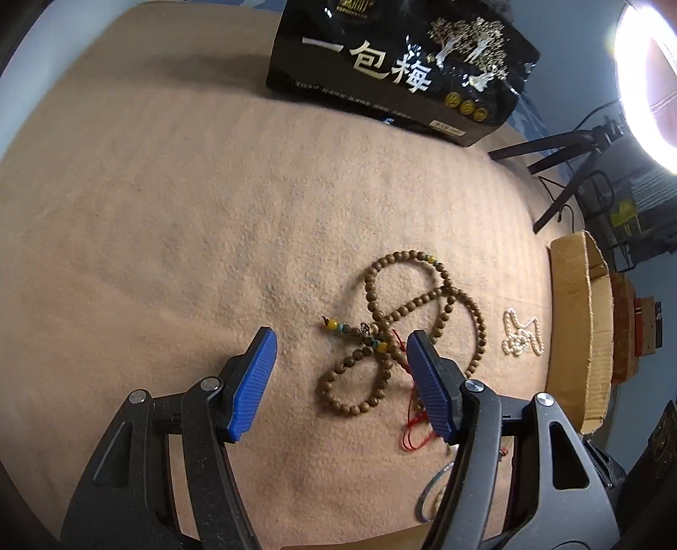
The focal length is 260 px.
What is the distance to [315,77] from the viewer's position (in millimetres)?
164

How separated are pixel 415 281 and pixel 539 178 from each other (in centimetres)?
37.4

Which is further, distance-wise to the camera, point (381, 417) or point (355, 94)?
point (355, 94)

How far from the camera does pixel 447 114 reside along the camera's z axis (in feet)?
0.661

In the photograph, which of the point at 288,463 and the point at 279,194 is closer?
the point at 288,463

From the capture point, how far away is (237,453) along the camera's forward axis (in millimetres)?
110

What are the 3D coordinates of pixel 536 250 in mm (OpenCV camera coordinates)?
(255, -20, 265)

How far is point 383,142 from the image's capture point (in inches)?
8.12

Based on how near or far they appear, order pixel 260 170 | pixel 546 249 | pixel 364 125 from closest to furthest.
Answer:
pixel 260 170 < pixel 364 125 < pixel 546 249

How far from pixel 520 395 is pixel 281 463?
0.232 m

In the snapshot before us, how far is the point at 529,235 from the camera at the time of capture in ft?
0.875

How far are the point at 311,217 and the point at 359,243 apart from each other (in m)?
0.035

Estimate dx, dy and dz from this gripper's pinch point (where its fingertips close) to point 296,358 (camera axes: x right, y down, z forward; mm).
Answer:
(-24, 16, 8)

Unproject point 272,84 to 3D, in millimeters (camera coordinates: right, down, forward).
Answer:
(-55, -151, 173)

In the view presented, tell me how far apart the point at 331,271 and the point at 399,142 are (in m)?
0.141

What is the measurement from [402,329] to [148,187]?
0.625 feet

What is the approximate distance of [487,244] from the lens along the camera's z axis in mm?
221

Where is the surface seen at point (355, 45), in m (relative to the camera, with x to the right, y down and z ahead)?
(0.012, -0.161, 0.140)

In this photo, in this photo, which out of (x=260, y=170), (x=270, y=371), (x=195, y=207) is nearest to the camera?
(x=270, y=371)

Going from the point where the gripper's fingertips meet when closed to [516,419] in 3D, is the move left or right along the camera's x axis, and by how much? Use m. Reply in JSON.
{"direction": "right", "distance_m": 0.057}

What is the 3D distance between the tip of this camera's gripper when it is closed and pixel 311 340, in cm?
2.2

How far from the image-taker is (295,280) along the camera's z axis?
0.489ft

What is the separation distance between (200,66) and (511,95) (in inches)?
11.97

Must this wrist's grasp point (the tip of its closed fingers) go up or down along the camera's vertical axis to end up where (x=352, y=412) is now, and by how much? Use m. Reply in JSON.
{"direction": "down", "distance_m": 0.051}

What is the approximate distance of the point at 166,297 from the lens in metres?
0.120

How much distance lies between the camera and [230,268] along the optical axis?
0.451 feet
